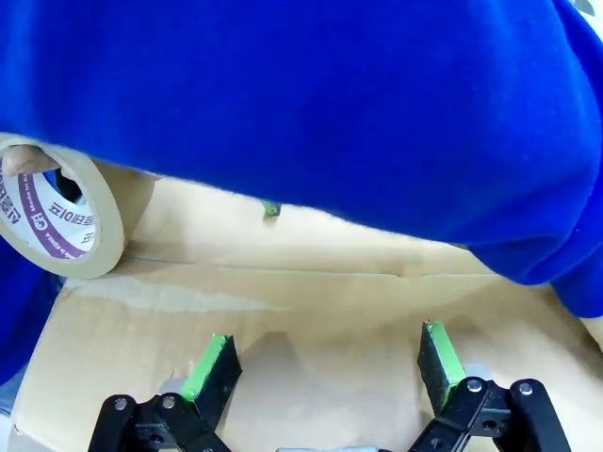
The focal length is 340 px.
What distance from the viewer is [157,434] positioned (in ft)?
0.335

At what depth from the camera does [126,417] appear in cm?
9.9

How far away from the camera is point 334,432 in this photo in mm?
210

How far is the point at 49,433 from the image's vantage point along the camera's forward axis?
19.5cm

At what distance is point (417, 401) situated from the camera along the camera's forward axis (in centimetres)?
22.2

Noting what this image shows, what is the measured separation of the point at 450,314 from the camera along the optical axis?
0.272 metres

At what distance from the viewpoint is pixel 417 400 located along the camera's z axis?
0.222 metres
